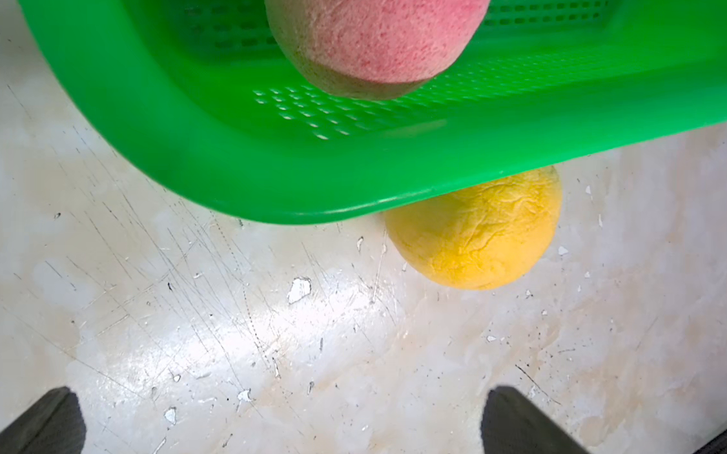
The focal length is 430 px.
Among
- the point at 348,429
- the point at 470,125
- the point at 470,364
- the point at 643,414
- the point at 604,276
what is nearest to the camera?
the point at 470,125

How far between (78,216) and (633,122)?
8.04 inches

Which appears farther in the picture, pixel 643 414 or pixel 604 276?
pixel 643 414

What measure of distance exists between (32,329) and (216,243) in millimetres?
80

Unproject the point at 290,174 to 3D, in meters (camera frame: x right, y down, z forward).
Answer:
(-0.017, -0.012, 0.099)

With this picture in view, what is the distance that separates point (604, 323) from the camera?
376 mm

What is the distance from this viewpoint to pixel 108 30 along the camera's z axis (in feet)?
0.232

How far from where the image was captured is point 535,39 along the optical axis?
10.36 inches

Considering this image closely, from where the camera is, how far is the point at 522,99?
0.536 feet

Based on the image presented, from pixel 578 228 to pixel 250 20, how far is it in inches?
10.33

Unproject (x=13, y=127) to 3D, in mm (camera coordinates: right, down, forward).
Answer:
(-128, -33, 134)

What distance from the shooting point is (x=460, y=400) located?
1.005 ft

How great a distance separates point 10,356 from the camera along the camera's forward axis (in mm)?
152

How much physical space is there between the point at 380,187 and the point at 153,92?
0.059 metres

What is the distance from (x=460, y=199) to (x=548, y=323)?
18.6 cm

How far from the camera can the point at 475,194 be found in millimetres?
186

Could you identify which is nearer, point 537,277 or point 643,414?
point 537,277

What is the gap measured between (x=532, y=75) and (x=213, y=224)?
0.156m

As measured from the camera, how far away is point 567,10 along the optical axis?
27.5cm

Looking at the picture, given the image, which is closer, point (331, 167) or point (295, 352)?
point (331, 167)

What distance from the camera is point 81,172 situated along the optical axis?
15.1cm

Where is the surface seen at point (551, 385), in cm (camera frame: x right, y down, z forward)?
(12.7, 10.1, 35.5)

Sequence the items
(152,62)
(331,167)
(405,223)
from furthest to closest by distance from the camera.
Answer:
1. (405,223)
2. (331,167)
3. (152,62)
